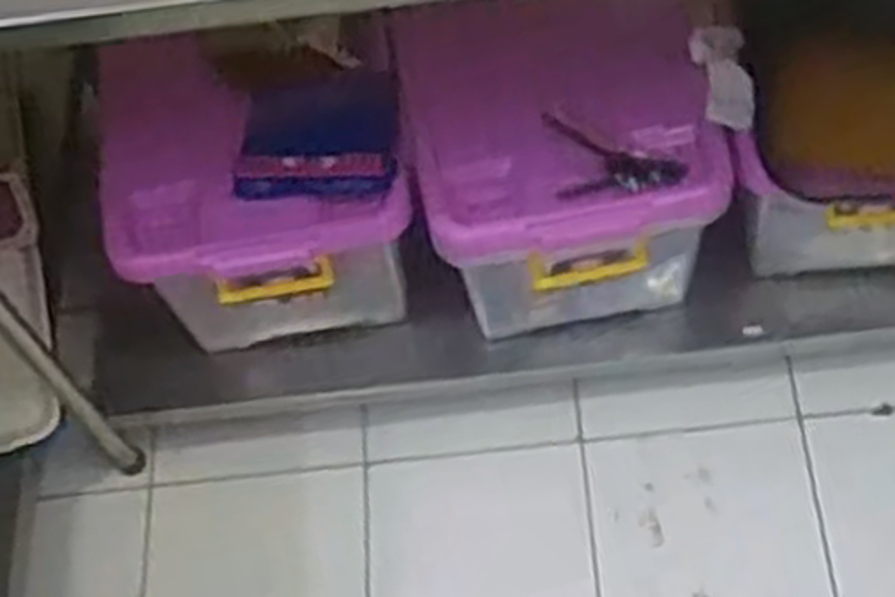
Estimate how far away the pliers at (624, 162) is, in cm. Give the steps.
Opposite edges: (543, 120), (687, 173)
Real size parallel to the image plane ≈ 17.6 cm
Size in pixels = √((687 - 543)² + (173 - 120)²) = 153 px
Focal length ≈ 1220 px
Depth = focal length × real size / size in pixels = 1220 × 17.6 / 153 = 140.3 cm
